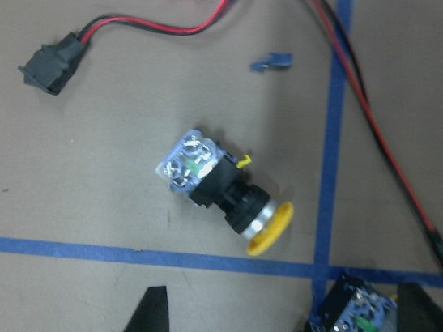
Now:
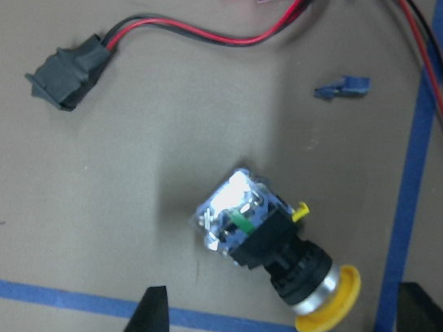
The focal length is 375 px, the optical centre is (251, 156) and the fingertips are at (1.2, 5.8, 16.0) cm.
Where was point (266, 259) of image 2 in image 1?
[218, 198]
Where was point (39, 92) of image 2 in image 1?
[30, 80]
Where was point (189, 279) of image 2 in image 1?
[162, 226]
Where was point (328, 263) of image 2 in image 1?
[267, 198]
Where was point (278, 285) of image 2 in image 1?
[229, 218]
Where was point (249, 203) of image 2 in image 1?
[201, 155]
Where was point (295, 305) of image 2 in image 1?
[242, 232]
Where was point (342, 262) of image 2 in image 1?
[283, 202]
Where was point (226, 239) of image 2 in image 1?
[185, 184]
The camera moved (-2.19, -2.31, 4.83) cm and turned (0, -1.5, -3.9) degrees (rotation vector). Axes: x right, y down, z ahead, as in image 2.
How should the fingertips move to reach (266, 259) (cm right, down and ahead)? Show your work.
In image 1: (218, 198)
Lens distortion: small
Corrected for the turn = (218, 198) rotated by (0, 1.5, 3.9) degrees = (225, 196)
Disparity in y = 196 - 259 = -63 px
Pixels from centre = 196 - 156 = 40 px
Depth = (focal length * move down - pixels from centre * move ahead) / disparity = (375 * (-2.31) - 40 * 4.83) / (-63) = (-866.25 - 193.2) / (-63) = -1059.45 / (-63) = 16.8 cm
Right of the camera = (x - centre x) * depth / focal length = (266 - 251) * 16.8 / 375 = 0.7 cm
Down from the camera = (y - centre y) * depth / focal length = (259 - 156) * 16.8 / 375 = 4.6 cm
Offset = (right, down, depth) - fingertips = (0.7, 4.6, 16.8) - (1.2, 5.8, 16.0) = (-0.5, -1.2, 0.8) cm
Would the fingertips close on that exact spot? maybe
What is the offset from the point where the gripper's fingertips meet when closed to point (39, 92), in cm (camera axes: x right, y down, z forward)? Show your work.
In image 1: (30, 80)
Lens distortion: small
Corrected for the turn = (30, 80) rotated by (0, 1.5, 3.9) degrees = (49, 67)
Disparity in y = 67 - 92 = -25 px
Pixels from centre = 67 - 156 = -89 px
Depth = (focal length * move down - pixels from centre * move ahead) / disparity = (375 * (-2.31) - (-89) * 4.83) / (-25) = (-866.25 - (-429.87)) / (-25) = -436.38 / (-25) = 17.5 cm
Right of the camera = (x - centre x) * depth / focal length = (39 - 251) * 17.5 / 375 = -9.9 cm
Down from the camera = (y - centre y) * depth / focal length = (92 - 156) * 17.5 / 375 = -3.0 cm
Offset = (right, down, depth) - fingertips = (-9.9, -3.0, 17.5) - (1.2, 5.8, 16.0) = (-11.1, -8.8, 1.5) cm
Would the fingertips close on that exact spot? no
